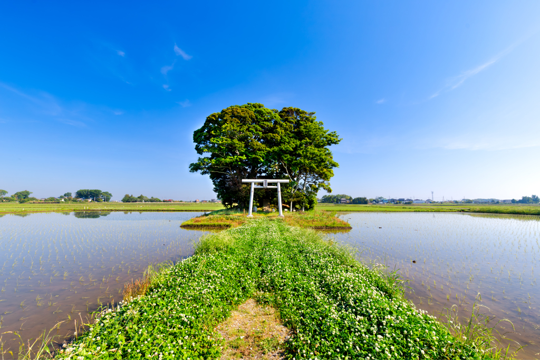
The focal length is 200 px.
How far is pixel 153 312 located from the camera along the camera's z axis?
14.3 ft

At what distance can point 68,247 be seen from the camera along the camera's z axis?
12578mm

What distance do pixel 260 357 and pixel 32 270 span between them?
11831 millimetres

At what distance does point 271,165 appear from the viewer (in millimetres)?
29578

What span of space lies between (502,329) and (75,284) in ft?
45.5

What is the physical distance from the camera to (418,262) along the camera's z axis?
10203mm

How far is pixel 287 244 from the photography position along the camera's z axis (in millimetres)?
11211

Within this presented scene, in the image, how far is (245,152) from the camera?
26.9 m

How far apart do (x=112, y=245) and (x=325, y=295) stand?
1453cm

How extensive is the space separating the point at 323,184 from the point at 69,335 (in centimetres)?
2837

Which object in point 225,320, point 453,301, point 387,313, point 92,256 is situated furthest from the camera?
point 92,256

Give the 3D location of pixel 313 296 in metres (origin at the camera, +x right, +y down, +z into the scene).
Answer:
(1.20, 3.22, 5.44)

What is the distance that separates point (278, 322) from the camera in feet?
16.0

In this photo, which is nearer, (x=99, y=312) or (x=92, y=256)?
(x=99, y=312)

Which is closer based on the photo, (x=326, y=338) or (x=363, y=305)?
(x=326, y=338)

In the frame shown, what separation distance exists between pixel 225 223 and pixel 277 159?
1367cm

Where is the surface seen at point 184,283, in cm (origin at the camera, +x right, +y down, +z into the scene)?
(-257, 311, 592)

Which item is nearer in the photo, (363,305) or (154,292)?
(363,305)

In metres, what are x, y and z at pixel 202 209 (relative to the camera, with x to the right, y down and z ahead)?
(-19.13, 8.40, 55.91)

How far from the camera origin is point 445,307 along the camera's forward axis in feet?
20.4

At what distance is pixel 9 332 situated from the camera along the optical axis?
491 centimetres

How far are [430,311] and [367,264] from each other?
290 centimetres

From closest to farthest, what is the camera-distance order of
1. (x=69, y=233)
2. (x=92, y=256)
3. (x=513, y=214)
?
(x=92, y=256), (x=69, y=233), (x=513, y=214)
